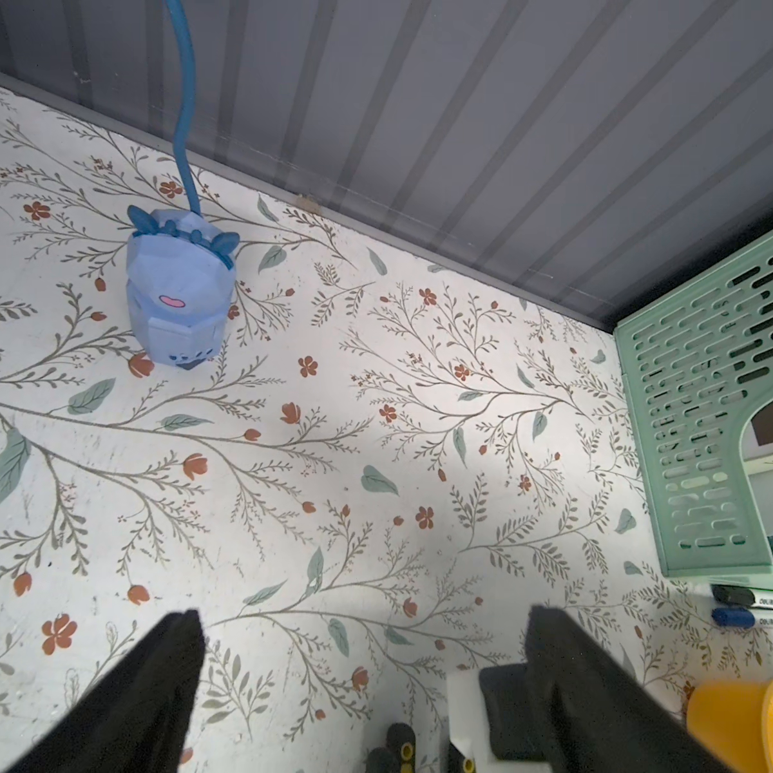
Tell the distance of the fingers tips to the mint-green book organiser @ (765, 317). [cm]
44.3
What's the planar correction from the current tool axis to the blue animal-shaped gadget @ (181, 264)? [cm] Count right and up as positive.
[-9.0, 4.0]
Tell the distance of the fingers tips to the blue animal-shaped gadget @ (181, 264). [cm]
19.0
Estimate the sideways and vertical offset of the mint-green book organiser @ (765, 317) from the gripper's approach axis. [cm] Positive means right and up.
[34.0, -2.7]
